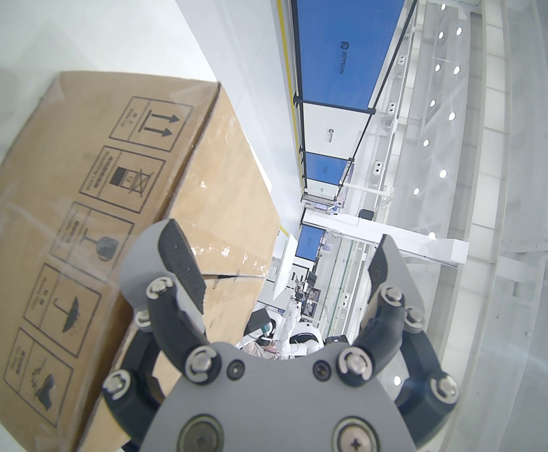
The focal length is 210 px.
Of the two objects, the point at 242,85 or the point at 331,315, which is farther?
the point at 331,315

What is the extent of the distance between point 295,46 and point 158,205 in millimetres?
2816

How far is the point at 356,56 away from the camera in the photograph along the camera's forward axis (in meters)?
2.067

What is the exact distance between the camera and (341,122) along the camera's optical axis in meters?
3.099

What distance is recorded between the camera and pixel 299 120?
10.977 ft

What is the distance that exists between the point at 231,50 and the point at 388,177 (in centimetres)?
582.0

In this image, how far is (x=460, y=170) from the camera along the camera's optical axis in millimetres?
4312

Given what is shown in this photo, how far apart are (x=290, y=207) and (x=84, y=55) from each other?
5101 millimetres

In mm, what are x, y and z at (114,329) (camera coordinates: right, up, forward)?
(-80, -51, 95)

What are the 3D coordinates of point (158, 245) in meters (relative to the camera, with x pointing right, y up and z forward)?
(-0.053, -0.008, 0.088)

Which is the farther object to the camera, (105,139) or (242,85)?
(242,85)

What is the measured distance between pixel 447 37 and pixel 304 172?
17.884 ft

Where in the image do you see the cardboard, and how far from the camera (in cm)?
[127, 170], 11.2 cm

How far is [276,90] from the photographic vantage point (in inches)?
88.79

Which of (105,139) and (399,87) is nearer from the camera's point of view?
(105,139)

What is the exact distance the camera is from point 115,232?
4.08 inches

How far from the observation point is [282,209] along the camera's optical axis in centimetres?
443.1

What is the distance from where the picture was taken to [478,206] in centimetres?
390.7
